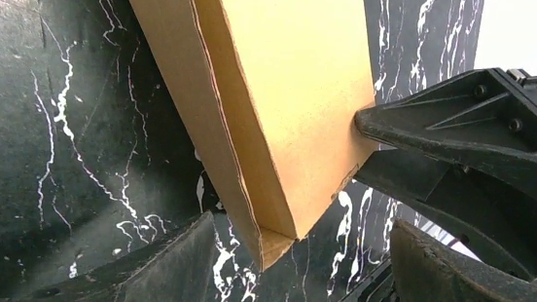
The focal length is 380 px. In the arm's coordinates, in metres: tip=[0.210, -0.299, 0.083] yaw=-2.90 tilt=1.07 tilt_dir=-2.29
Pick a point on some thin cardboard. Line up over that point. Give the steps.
Thin cardboard: at (254, 25)
Going straight down, the gripper lands at: (243, 207)
Offset right in the picture: about -0.005 m (measured in the arm's xy plane; from this camera angle, the point appears right of the landing spot)
Offset up in the picture: about 0.072 m
Picture right, in the arm's axes = (cos(yaw), sin(yaw)) = (cos(-2.90), sin(-2.90)) = (-0.971, -0.239)
Picture up, in the arm's axes = (-sin(yaw), cos(yaw)) = (0.239, -0.971)
Move = offset right * picture right + offset up * picture up = -0.005 * (-0.971, -0.239) + 0.072 * (0.239, -0.971) = (0.022, -0.069) m
New position = tip + move = (0.210, -0.299) + (0.022, -0.069) = (0.232, -0.368) m
Length of the move = sqrt(0.022^2 + (-0.069)^2) = 0.072 m
Already lined up (within 0.02 m)? 0.072 >= 0.02, so no
